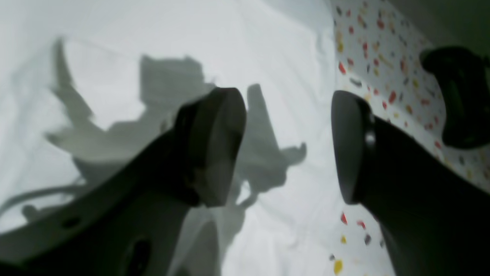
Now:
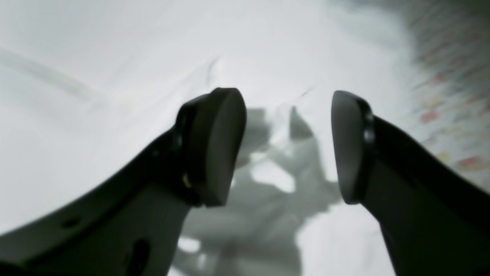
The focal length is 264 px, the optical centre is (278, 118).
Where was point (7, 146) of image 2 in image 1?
out of view
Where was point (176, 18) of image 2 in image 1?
out of view
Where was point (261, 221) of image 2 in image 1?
hidden
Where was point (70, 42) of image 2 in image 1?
out of view
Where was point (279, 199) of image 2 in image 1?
hidden
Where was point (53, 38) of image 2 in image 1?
out of view
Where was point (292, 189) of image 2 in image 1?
hidden
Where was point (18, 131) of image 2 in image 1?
out of view
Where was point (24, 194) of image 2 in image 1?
out of view
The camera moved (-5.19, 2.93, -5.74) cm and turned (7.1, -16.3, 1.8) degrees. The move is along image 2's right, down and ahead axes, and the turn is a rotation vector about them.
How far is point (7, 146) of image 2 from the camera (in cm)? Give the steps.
Match in image 1: out of view, so can't triangulate
Estimated depth ≈ 19.4 cm
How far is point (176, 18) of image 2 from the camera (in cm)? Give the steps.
Match in image 1: out of view, so can't triangulate
Estimated depth ≈ 27.0 cm
